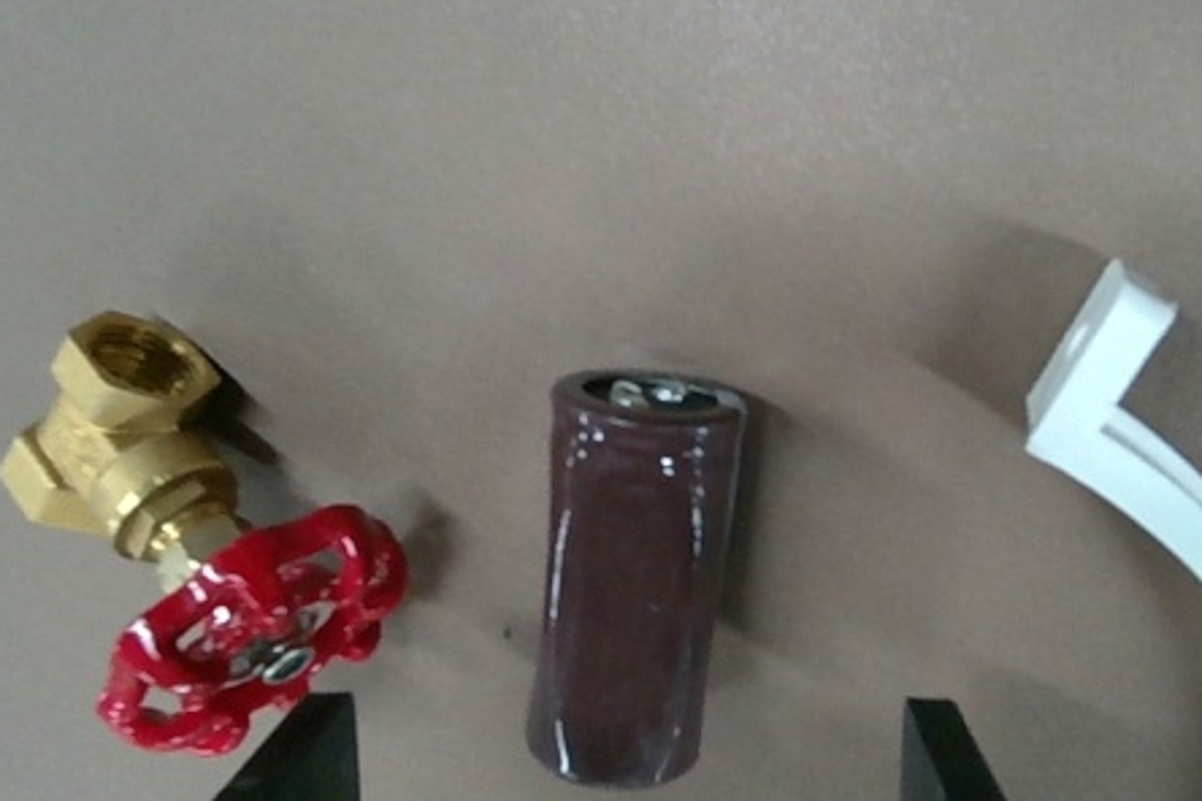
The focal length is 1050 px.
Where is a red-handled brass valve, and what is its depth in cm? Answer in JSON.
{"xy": [261, 607], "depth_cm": 15.8}
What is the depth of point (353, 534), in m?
0.173
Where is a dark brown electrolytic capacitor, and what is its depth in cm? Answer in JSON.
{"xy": [645, 445], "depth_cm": 15.7}
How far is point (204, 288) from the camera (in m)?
0.197
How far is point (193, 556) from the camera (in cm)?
17.4
